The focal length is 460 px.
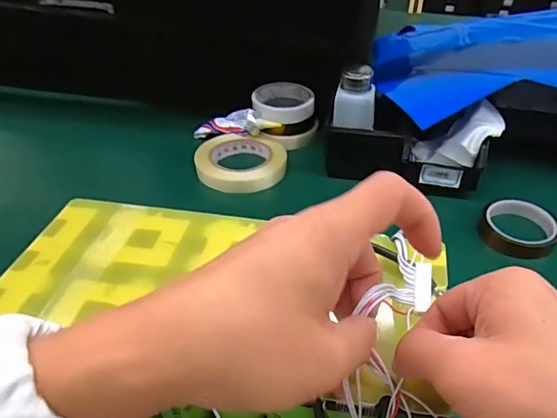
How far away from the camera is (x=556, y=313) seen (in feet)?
0.531

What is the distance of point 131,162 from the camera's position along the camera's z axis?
93.8cm

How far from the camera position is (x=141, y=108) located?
36.16 inches

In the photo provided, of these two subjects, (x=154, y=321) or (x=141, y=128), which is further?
(x=141, y=128)

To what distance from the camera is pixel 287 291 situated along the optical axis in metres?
0.155

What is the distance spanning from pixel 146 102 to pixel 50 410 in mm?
834

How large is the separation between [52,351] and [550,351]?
168 mm

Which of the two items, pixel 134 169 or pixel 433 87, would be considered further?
pixel 134 169

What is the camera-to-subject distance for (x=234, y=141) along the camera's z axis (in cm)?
69.6

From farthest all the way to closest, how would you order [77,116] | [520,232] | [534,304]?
[77,116] > [520,232] > [534,304]

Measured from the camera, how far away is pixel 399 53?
737mm

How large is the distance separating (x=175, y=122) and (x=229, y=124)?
264 millimetres

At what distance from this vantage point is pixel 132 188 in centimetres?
94.8

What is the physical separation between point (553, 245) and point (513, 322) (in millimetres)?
414

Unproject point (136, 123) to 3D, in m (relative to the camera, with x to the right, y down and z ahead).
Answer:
(-0.253, -0.148, 0.922)

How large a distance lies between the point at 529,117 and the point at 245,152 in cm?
44.6

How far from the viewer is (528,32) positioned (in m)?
0.728

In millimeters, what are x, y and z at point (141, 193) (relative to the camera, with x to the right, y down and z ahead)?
(-259, -21, 952)

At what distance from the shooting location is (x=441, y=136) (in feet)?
2.132

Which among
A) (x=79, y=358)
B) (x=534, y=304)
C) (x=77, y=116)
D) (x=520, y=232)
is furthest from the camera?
(x=77, y=116)

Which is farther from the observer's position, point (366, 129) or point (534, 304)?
point (366, 129)

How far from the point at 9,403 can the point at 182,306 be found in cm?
5.4

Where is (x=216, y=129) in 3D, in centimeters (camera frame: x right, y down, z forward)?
(-8.7, -11.2, 72.9)
